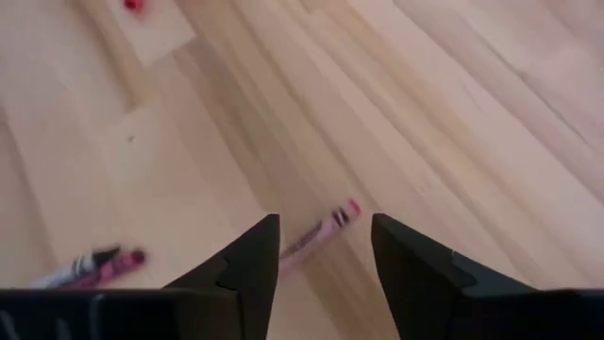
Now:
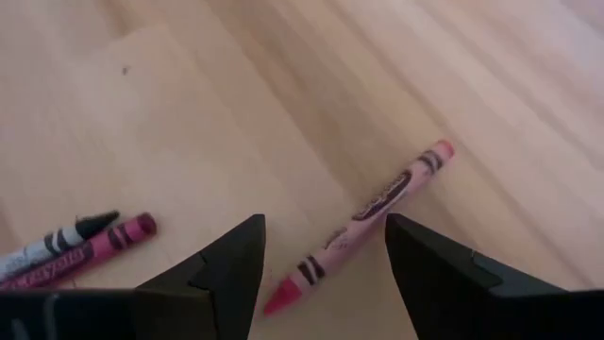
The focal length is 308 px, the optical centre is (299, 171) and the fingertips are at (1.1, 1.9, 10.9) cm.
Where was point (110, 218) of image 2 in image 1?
[114, 252]
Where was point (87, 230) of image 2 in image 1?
[98, 260]
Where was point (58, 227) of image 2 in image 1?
[81, 256]
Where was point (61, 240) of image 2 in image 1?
[81, 266]
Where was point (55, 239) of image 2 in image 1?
[78, 265]
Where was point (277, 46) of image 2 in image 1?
[239, 118]
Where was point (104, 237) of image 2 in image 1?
[109, 265]
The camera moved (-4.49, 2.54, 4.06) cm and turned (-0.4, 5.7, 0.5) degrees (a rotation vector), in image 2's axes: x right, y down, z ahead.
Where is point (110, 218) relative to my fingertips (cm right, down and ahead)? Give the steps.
Same point in image 1: (114, 252)
Lens distortion: small
Corrected for the turn = (114, 252) rotated by (0.4, -5.7, -0.5) degrees = (71, 257)
Shift in x = 71 - 110 = -39 px
Pixels from centre = 71 - 299 = -228 px
Depth = (focal length * move right - pixels from centre * move ahead) / shift = (308 * (-4.49) - (-228) * 4.06) / (-39) = (-1382.92 - (-925.68)) / (-39) = -457.24 / (-39) = 11.7 cm
Right of the camera = (x - centre x) * depth / focal length = (110 - 299) * 11.7 / 308 = -7.2 cm
Down from the camera = (y - centre y) * depth / focal length = (218 - 171) * 11.7 / 308 = 1.8 cm
From the fingertips = (right, down, depth) - fingertips = (-7.2, 1.8, 11.7) - (1.1, 1.9, 10.9) = (-8.3, -0.1, 0.8) cm
Between the fingers? no
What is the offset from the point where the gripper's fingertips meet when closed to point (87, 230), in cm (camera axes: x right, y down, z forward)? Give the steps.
Same point in image 1: (98, 260)
Lens distortion: small
Corrected for the turn = (98, 260) rotated by (0.4, -5.7, -0.5) degrees = (52, 266)
Shift in y = 266 - 230 = 36 px
Pixels from centre = 266 - 171 = 95 px
Depth = (focal length * move down - pixels from centre * move ahead) / shift = (308 * 2.54 - 95 * 4.06) / 36 = (782.32 - 385.7) / 36 = 396.62 / 36 = 11.0 cm
Right of the camera = (x - centre x) * depth / focal length = (87 - 299) * 11.0 / 308 = -7.6 cm
Down from the camera = (y - centre y) * depth / focal length = (230 - 171) * 11.0 / 308 = 2.1 cm
From the fingertips = (right, down, depth) - fingertips = (-7.6, 2.1, 11.0) - (1.1, 1.9, 10.9) = (-8.7, 0.2, 0.1) cm
Between the fingers? no
